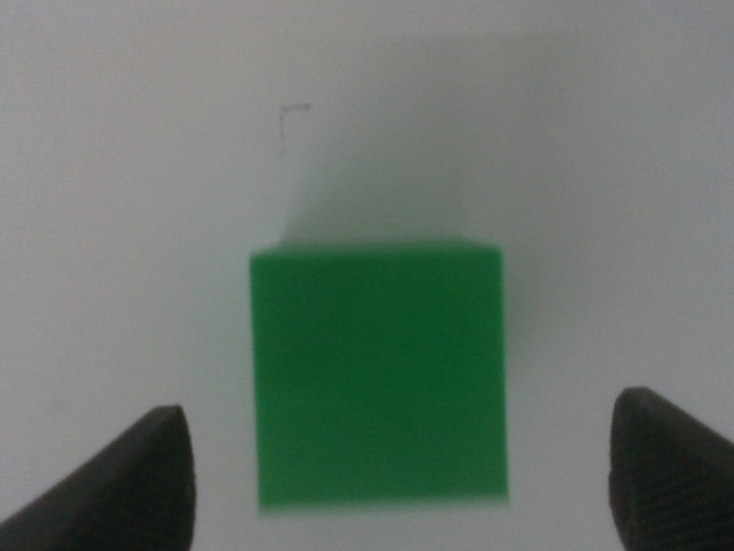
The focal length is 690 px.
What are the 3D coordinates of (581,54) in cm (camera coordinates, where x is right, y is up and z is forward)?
(5.5, 5.6, 17.5)

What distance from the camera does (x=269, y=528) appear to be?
182 mm

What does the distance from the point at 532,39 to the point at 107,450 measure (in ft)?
0.45

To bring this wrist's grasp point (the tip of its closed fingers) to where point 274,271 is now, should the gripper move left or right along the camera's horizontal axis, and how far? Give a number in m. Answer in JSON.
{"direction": "left", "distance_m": 0.028}

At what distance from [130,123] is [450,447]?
11.0 centimetres

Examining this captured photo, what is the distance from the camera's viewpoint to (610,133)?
6.93 inches

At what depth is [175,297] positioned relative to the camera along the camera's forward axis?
0.578 ft

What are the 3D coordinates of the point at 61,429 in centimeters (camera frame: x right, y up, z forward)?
(-7.7, -3.9, 17.8)

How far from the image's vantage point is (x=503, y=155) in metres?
0.18

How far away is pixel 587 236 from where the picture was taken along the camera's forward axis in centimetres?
17.8

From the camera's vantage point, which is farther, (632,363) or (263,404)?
(632,363)

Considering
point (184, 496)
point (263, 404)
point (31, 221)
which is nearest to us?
point (184, 496)

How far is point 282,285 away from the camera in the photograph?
144mm

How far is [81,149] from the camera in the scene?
0.17 metres

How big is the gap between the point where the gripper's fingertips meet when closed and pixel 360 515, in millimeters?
73

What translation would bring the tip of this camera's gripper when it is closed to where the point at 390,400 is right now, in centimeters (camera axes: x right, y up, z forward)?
(-0.3, 0.2, 2.9)

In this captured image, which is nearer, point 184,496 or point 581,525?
point 184,496

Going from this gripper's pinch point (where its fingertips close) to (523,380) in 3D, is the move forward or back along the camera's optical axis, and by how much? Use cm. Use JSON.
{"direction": "forward", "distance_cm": 6.2}

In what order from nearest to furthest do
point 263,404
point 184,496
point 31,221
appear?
point 184,496 → point 263,404 → point 31,221

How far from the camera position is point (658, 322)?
0.589ft

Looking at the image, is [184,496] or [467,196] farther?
[467,196]

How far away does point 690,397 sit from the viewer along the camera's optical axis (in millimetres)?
181

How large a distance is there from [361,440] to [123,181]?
3.42 inches

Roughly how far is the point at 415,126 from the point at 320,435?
80mm

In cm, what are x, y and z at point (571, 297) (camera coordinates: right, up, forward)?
(5.3, -0.6, 17.9)

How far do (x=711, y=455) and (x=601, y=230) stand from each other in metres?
0.10

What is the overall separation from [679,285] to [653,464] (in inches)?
3.63
